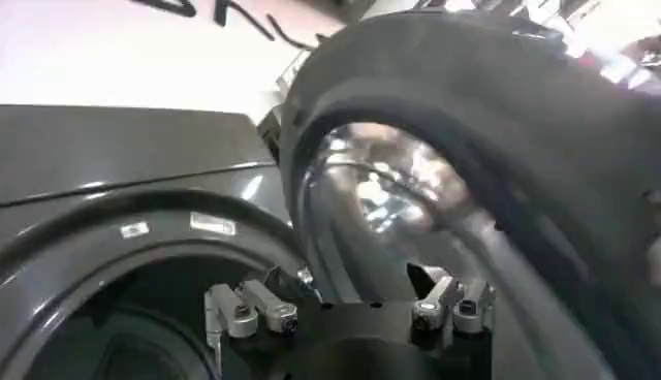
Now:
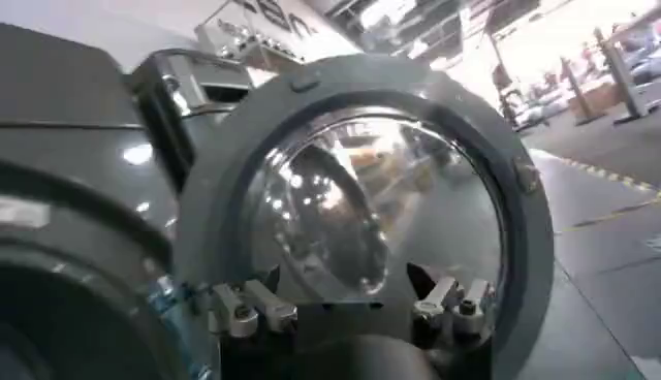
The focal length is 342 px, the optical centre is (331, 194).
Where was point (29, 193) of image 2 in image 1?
[226, 214]
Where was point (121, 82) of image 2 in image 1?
[257, 132]
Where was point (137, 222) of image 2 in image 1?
[287, 230]
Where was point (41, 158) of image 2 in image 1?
[228, 191]
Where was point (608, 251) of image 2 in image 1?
out of view
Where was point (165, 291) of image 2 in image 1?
[313, 277]
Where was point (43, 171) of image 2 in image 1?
[233, 199]
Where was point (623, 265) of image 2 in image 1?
out of view
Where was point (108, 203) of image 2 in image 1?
[268, 218]
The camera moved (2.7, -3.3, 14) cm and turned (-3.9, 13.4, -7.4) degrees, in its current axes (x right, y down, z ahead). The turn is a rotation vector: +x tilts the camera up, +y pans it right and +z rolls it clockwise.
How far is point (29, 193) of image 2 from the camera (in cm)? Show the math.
In image 1: (226, 214)
Lens distortion: small
Without the rotation = (226, 214) rotated by (3.9, -13.4, 7.4) degrees = (130, 171)
Shift in x = 130 - 29 = 101 px
Pixels from centre = 130 - 331 = -201 px
Depth = (focal length · move right - pixels from centre · move ahead) / shift = (342 · 2.7 - (-201) · 14) / 101 = (923.4 - (-2814)) / 101 = 3737.4 / 101 = 37.0 cm
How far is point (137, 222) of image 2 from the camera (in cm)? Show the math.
In image 1: (287, 230)
Lens distortion: small
Without the rotation = (287, 230) rotated by (3.9, -13.4, 7.4) degrees = (199, 196)
Shift in x = 199 - 137 = 62 px
Pixels from centre = 199 - 331 = -132 px
Depth = (focal length · move right - pixels from centre · move ahead) / shift = (342 · 2.7 - (-132) · 14) / 62 = (923.4 - (-1848)) / 62 = 2771.4 / 62 = 44.7 cm
